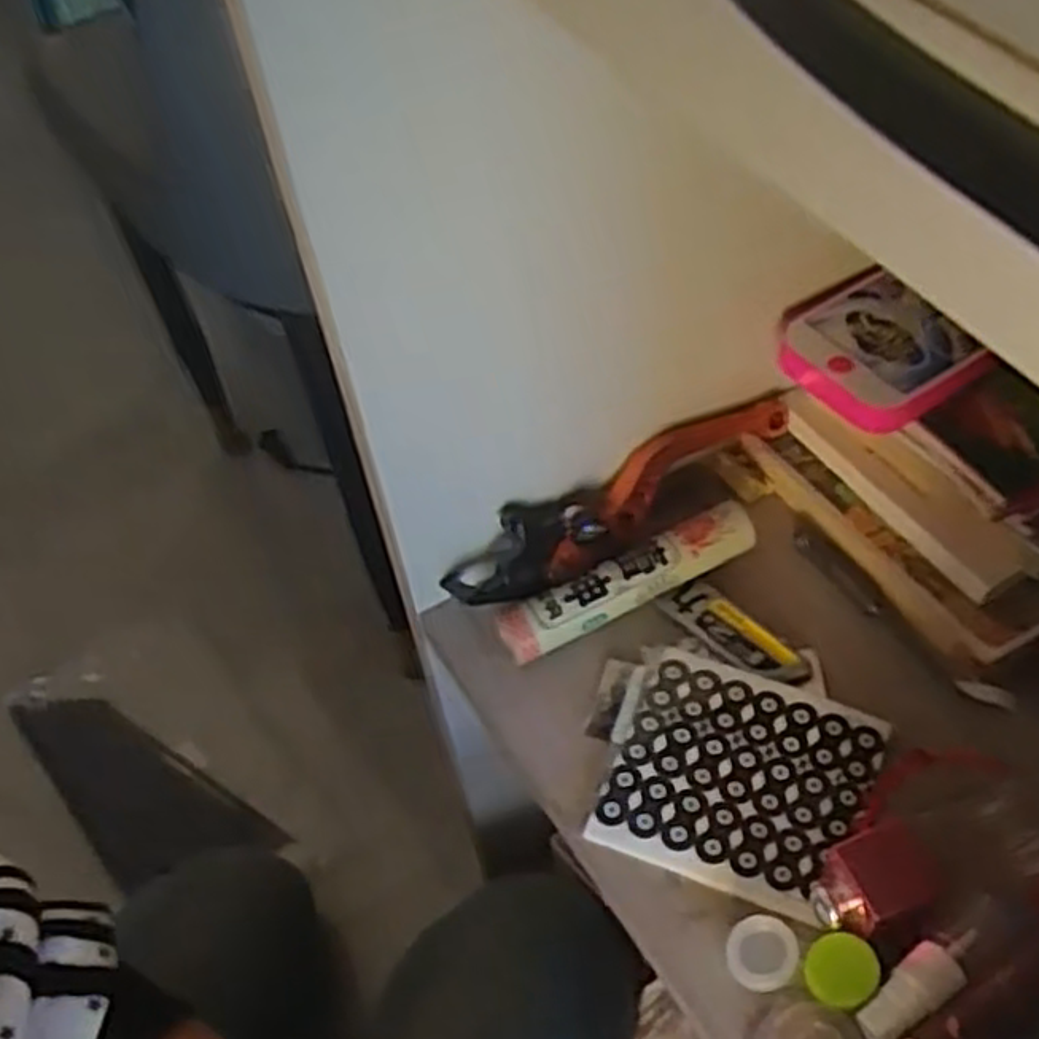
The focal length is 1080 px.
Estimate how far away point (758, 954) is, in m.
0.383
